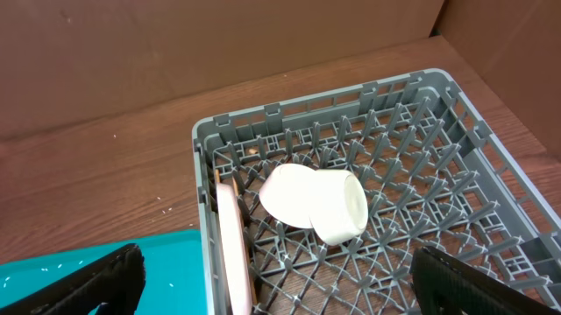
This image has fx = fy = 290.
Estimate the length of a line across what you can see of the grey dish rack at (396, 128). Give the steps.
True size ≈ 49.5 cm
Edges: (198, 196), (535, 188)
Size in the image = sqrt((535 - 198)^2 + (196 - 188)^2) = 337 px
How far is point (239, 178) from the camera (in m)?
0.524
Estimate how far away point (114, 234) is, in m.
0.525
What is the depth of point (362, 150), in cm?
55.3
